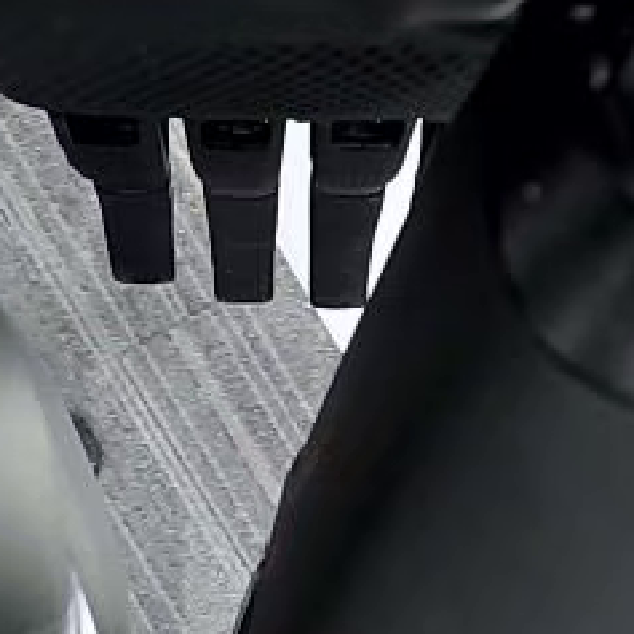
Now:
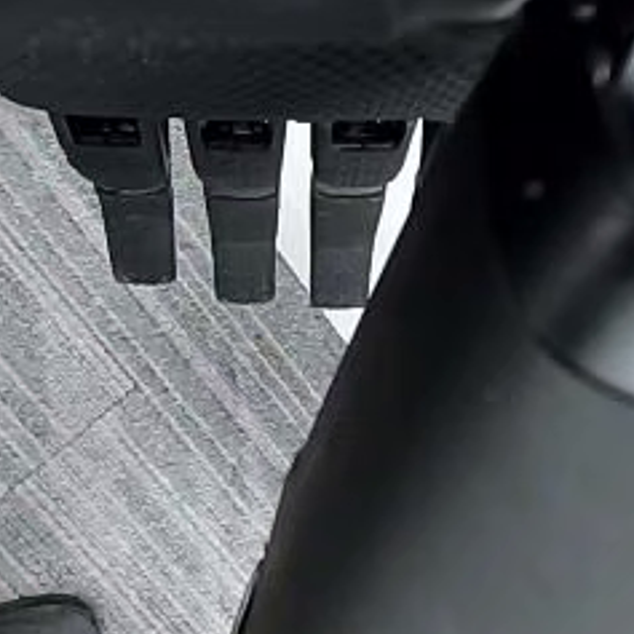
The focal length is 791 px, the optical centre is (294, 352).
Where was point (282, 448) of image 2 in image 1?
out of view
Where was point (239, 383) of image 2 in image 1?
hidden
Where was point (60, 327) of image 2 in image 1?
[203, 538]
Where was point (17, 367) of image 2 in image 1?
[158, 574]
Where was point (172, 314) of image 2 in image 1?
hidden
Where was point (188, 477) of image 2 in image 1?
out of view
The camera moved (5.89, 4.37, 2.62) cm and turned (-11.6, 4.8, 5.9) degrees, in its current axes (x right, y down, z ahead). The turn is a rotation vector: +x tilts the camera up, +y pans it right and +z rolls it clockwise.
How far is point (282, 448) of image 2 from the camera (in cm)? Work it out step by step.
Match in image 1: out of view, so can't triangulate
Depth ~ 61.7 cm
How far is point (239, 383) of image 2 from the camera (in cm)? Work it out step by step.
Match in image 1: hidden, so can't triangulate
Depth ~ 60.4 cm
